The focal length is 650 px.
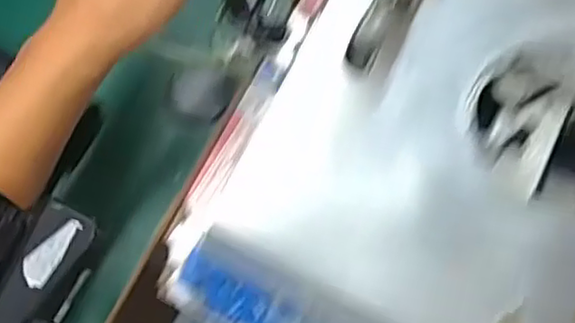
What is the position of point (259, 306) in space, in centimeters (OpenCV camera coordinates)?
(-2.4, 11.4, 51.5)

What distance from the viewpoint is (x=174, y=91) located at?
0.53 meters

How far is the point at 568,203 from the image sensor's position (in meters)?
0.42

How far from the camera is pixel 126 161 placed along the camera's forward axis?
1.670 feet

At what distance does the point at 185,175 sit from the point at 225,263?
0.08m

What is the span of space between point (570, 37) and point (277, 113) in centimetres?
20.1

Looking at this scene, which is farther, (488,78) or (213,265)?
(213,265)

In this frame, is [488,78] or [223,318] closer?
[488,78]

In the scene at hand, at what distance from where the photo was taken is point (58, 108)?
0.971 ft

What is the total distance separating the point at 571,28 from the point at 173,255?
317 millimetres

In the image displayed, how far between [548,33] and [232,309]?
29.1cm

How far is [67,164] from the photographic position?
1.637ft

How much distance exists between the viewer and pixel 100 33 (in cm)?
30.1

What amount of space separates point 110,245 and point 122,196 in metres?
0.04

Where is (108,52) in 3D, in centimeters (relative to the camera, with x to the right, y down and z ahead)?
(-8.7, -5.3, 30.5)

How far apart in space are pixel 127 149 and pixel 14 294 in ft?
0.81

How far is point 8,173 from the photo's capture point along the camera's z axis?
0.938 ft

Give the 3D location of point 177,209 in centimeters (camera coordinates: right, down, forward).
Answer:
(-9.0, 3.9, 52.0)

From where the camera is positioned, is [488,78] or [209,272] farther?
[209,272]

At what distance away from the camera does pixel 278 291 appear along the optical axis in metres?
0.52

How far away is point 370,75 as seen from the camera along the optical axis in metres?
0.41
